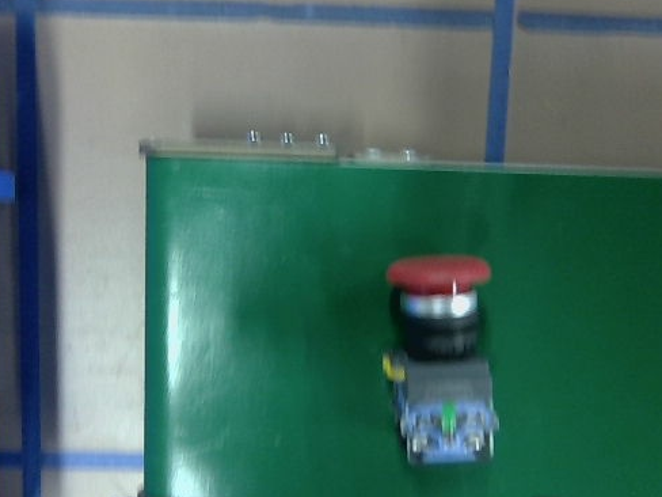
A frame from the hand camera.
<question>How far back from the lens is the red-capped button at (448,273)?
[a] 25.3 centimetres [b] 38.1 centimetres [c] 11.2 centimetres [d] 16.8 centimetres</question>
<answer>[a] 25.3 centimetres</answer>
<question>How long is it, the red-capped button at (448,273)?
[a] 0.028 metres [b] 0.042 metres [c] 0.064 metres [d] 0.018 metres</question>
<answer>[b] 0.042 metres</answer>
